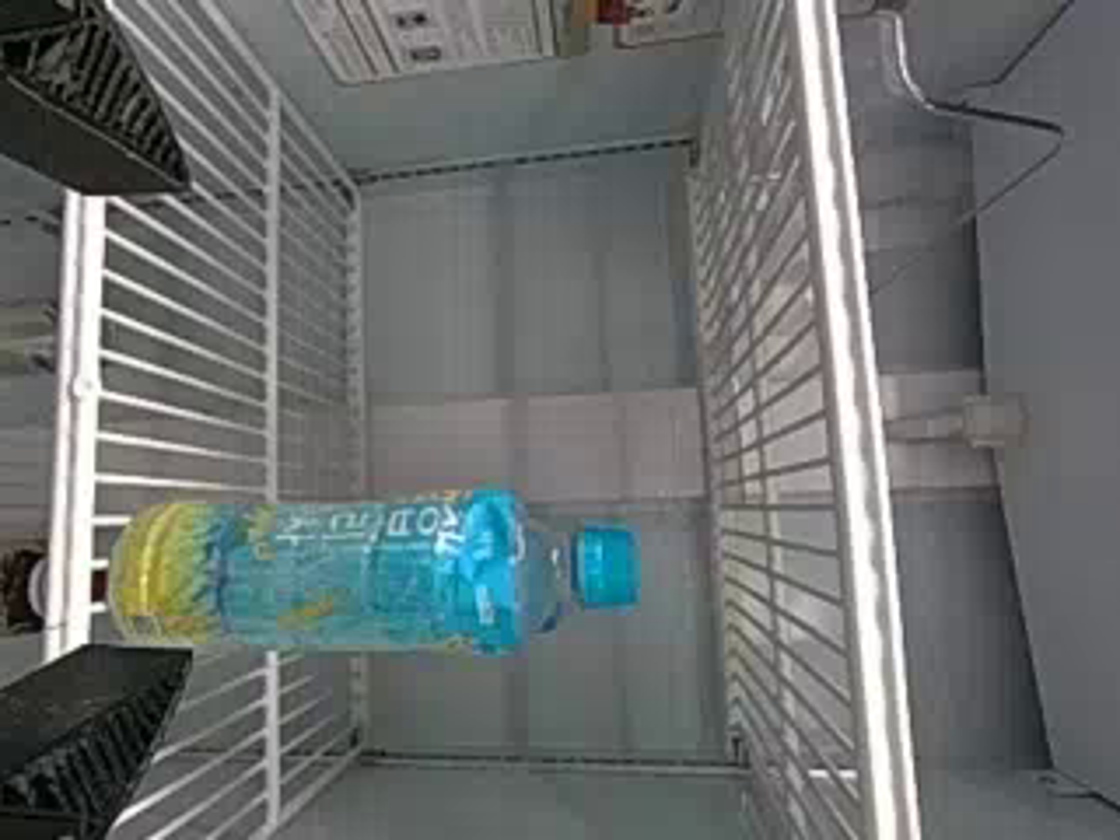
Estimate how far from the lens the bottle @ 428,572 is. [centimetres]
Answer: 27.4 centimetres
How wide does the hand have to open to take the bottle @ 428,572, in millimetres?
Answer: 54 millimetres
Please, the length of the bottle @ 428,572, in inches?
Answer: 8.0 inches
